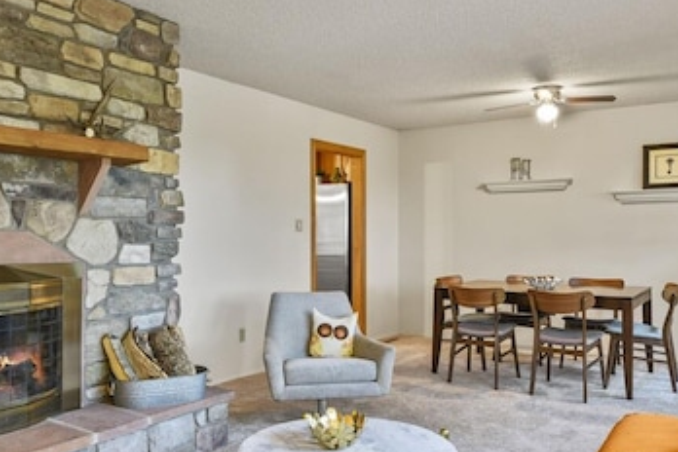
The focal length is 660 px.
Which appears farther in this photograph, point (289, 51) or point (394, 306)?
point (394, 306)

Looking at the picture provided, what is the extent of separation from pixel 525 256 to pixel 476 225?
60 cm

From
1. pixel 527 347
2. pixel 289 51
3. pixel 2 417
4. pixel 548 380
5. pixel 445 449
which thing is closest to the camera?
pixel 445 449

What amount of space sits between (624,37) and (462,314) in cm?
301

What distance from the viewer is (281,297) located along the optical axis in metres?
4.27

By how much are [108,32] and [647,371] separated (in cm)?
488

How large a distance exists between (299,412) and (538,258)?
11.5 ft

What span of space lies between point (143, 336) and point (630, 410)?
10.5 ft

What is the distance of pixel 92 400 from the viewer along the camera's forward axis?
3.26 metres

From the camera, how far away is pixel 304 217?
5960mm

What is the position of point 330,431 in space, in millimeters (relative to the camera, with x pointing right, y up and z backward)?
(-34, -709, -2279)

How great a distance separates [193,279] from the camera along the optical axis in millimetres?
4809

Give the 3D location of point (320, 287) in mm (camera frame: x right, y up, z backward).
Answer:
(-193, -606, -6519)

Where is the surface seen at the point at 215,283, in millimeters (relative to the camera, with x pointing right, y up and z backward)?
(-953, -440, -5008)

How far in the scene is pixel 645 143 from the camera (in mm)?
6258

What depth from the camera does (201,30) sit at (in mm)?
3874

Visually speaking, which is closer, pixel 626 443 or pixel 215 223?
pixel 626 443

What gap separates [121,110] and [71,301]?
1030 millimetres

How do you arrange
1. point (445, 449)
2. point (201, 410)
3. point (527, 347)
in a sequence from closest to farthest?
point (445, 449) < point (201, 410) < point (527, 347)

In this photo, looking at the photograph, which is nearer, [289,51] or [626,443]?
[626,443]

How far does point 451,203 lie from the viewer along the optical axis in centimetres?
725

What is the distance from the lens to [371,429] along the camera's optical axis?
2.49m

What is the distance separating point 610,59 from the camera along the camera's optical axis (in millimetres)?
4626
